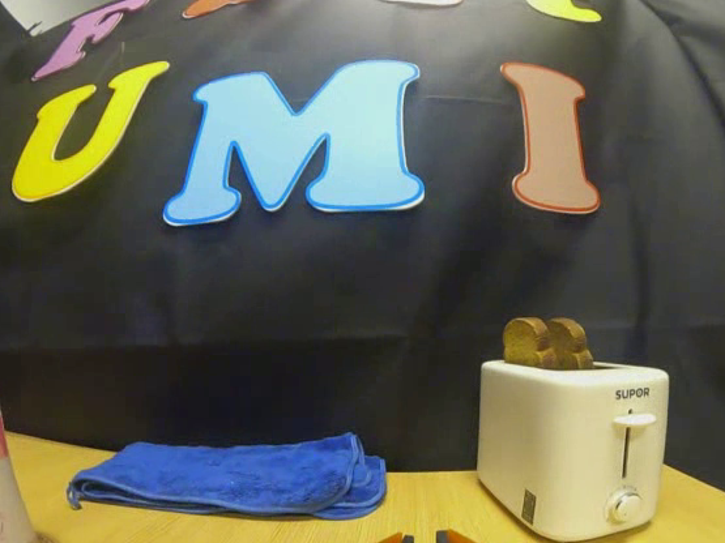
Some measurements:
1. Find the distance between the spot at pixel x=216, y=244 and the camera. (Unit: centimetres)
52.4 centimetres
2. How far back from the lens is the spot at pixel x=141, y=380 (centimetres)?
50.2 centimetres
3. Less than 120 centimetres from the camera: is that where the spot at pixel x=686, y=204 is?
Yep
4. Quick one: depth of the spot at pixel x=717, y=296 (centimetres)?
44.5 centimetres
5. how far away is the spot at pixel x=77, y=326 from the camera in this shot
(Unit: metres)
0.512 metres
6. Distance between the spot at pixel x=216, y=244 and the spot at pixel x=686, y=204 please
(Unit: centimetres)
69.9 centimetres
